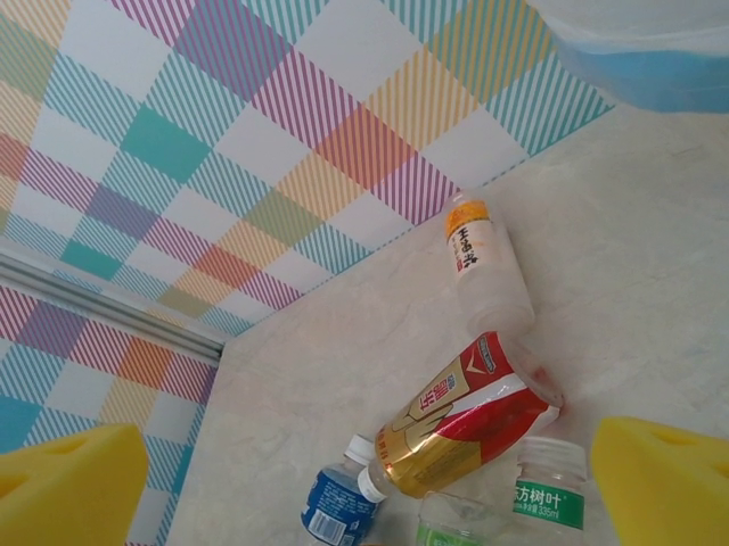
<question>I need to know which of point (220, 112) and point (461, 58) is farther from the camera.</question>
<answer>point (220, 112)</answer>
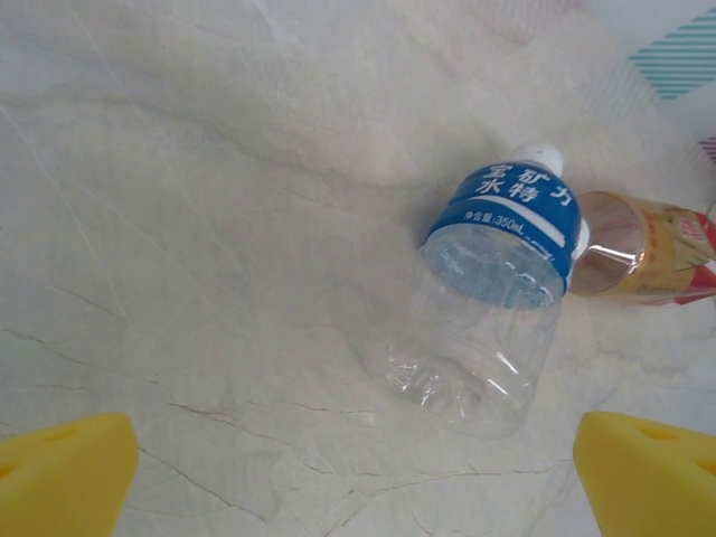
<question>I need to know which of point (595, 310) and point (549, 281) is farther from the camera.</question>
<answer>point (595, 310)</answer>
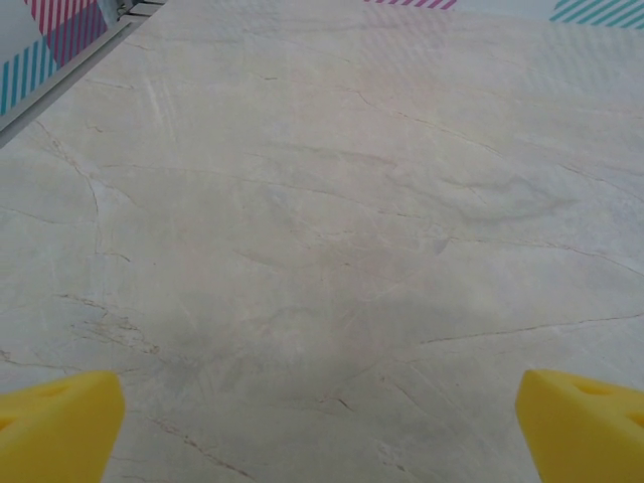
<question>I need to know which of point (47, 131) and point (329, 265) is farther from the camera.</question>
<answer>point (47, 131)</answer>
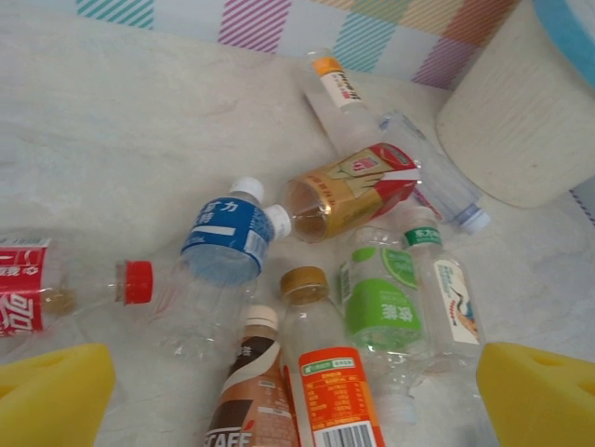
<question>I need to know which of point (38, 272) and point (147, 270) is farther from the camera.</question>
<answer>point (147, 270)</answer>
